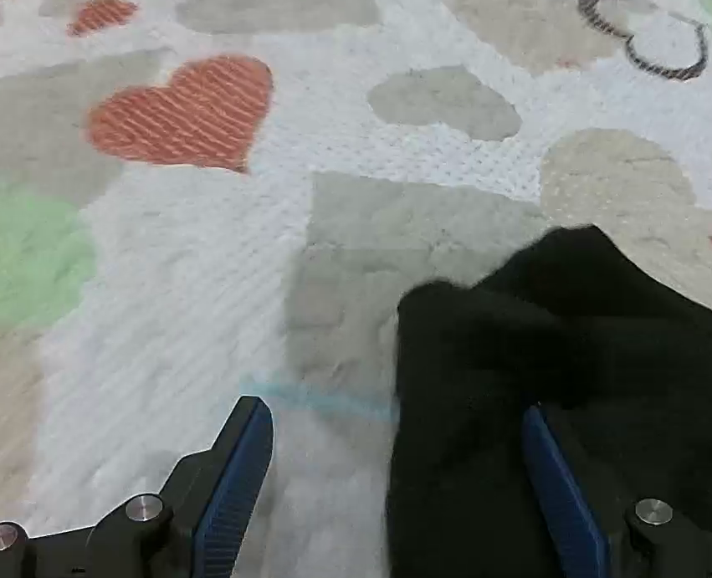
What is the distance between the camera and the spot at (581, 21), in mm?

About 289 mm from the camera.

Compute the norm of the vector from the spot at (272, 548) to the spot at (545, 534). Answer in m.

0.07 m or so.

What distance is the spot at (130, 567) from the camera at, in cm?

I'd estimate 6 cm.

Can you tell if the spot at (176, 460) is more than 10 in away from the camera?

No

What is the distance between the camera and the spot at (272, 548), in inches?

The depth is 5 in.

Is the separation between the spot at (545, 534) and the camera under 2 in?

No

